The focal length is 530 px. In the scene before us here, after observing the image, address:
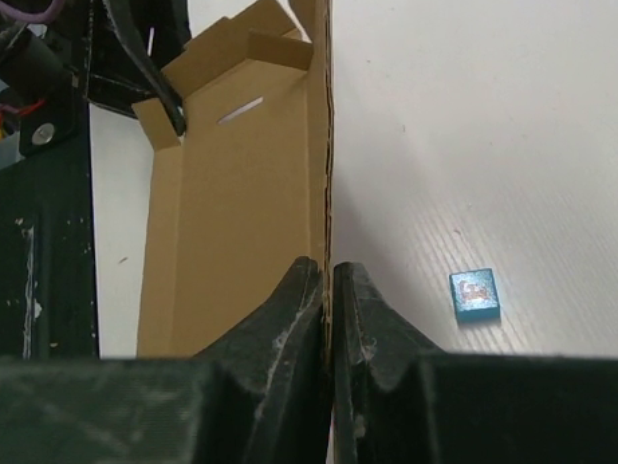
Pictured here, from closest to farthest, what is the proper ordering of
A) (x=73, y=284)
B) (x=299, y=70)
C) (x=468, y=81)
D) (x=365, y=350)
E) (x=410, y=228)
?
(x=365, y=350)
(x=299, y=70)
(x=410, y=228)
(x=468, y=81)
(x=73, y=284)

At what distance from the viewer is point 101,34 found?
38.8 cm

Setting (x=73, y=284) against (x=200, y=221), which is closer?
(x=200, y=221)

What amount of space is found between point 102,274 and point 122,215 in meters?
0.059

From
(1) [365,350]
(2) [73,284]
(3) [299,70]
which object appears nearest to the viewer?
(1) [365,350]

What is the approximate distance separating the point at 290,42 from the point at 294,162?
74mm

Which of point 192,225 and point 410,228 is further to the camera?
point 410,228

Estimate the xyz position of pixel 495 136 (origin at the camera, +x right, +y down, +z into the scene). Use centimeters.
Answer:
(14.9, -7.7, 40.9)

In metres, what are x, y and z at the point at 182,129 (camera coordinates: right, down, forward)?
(-0.095, -0.078, 0.401)

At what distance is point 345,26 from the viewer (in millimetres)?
519

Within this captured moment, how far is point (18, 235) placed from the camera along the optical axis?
1.752ft

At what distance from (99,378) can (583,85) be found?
0.454 m

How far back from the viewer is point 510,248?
36.5 centimetres

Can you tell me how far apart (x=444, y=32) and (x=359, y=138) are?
13.4 centimetres

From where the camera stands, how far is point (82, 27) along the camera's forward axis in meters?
0.388

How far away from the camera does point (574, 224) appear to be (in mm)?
357

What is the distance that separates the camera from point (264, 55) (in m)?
0.330

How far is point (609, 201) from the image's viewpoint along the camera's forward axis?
14.00 inches

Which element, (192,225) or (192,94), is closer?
(192,225)

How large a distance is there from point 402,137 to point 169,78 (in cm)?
19.2

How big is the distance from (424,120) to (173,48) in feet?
0.707

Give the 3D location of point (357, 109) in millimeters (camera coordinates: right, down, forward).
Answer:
(44, -110, 467)

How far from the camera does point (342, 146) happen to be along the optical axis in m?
0.454
